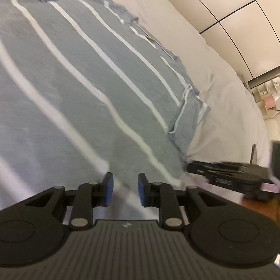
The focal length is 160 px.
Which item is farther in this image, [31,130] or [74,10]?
[74,10]

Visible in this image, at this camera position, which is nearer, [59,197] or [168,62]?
[59,197]

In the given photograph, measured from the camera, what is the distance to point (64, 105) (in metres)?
0.163

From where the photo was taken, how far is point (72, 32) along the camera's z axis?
207mm

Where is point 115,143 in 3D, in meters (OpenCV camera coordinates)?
(-0.030, 0.004, 0.194)

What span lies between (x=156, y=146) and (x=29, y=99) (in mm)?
184

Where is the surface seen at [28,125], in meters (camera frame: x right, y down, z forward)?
(-0.107, -0.015, 0.127)

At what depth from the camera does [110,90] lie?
22.2 cm

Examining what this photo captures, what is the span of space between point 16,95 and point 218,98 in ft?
1.588

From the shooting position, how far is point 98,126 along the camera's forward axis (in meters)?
0.185

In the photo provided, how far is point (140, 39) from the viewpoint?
1.029ft

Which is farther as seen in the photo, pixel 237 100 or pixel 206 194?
pixel 237 100

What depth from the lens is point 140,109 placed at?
0.818 feet

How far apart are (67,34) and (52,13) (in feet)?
0.235

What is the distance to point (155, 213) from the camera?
19.4 cm

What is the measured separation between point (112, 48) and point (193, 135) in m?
0.229

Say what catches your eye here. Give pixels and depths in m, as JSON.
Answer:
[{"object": "bed", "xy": [227, 103], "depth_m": 0.433}, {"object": "grey striped shirt", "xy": [70, 90], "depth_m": 0.175}]

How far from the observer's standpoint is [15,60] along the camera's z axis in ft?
0.426
